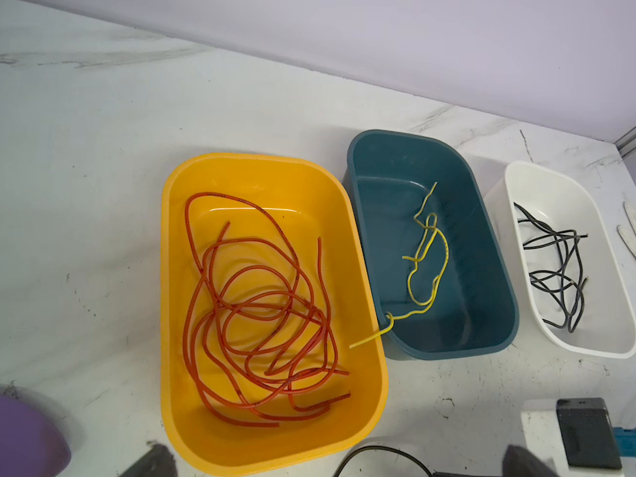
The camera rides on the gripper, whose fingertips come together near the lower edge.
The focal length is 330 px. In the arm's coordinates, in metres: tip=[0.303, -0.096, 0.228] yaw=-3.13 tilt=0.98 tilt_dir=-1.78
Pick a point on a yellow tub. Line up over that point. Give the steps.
Yellow tub: pixel (238, 449)
Spot straight below the gripper: (271, 465)
Offset right in the image ≈ -0.021 m
Offset up in the image ≈ 0.009 m
Image right, in the arm's axes = (cos(yaw), sin(yaw)) = (cos(-3.13), sin(-3.13)) = (-1.000, -0.012)
Image up, in the arm's axes = (-sin(yaw), cos(yaw)) = (0.012, -1.000)
Move = offset right × image right + offset up × image up = -0.021 × (-1.000, -0.012) + 0.009 × (0.012, -1.000) = (0.021, -0.009) m
Target = tip + move = (0.303, -0.096) + (0.021, -0.009) = (0.324, -0.105) m
Distance to move = √(0.021² + (-0.009)²) = 0.023 m
Already lined up (within 0.02 m)? 0.023 ≥ 0.02, so no
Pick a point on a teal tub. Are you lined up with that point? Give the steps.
Teal tub: pixel (394, 158)
Spot straight below the gripper: (271, 465)
Offset right in the image ≈ 0.130 m
Offset up in the image ≈ 0.323 m
Image right, in the arm's axes = (cos(yaw), sin(yaw)) = (cos(-3.13), sin(-3.13)) = (-1.000, -0.012)
Image up, in the arm's axes = (-sin(yaw), cos(yaw)) = (0.012, -1.000)
Move = offset right × image right + offset up × image up = 0.130 × (-1.000, -0.012) + 0.323 × (0.012, -1.000) = (-0.126, -0.325) m
Target = tip + move = (0.303, -0.096) + (-0.126, -0.325) = (0.177, -0.421) m
Distance to move = √((-0.126)² + (-0.325)²) = 0.349 m
Lined up (within 0.02 m)? 0.349 ≥ 0.02, so no
